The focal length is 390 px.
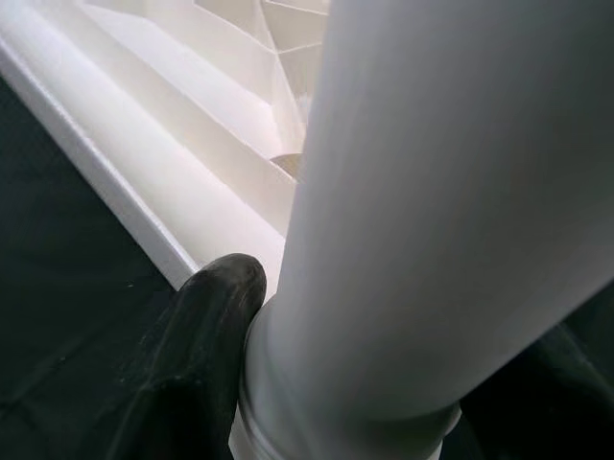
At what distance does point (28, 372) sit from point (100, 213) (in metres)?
0.069

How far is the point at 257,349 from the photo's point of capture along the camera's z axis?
7.0cm

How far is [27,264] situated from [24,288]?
1.2 cm

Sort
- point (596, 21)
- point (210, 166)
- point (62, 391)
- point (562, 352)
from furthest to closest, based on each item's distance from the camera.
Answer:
1. point (210, 166)
2. point (62, 391)
3. point (562, 352)
4. point (596, 21)

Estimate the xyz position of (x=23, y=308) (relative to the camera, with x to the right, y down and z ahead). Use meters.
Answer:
(-0.104, 0.031, 0.142)

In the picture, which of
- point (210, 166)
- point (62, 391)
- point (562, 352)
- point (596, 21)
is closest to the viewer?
point (596, 21)

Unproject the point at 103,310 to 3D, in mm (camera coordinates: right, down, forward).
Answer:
(-77, 33, 145)

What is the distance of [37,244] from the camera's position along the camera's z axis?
0.159 meters

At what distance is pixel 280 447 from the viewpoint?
2.62 inches

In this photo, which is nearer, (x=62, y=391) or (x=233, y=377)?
(x=233, y=377)

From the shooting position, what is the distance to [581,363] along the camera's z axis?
6.1cm

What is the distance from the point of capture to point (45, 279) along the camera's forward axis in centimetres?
15.0

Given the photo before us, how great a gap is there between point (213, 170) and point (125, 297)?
0.080 m

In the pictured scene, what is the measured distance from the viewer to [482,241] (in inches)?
1.98

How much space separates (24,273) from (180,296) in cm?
12.0

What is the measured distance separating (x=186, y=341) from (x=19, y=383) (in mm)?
106

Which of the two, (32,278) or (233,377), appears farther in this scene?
(32,278)

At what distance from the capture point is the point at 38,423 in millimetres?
119

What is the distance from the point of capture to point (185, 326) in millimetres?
61

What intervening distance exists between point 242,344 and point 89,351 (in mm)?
95

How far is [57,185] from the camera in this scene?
181mm

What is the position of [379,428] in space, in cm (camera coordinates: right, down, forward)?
(1.1, 3.2, 6.0)

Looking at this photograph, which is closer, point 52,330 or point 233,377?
point 233,377
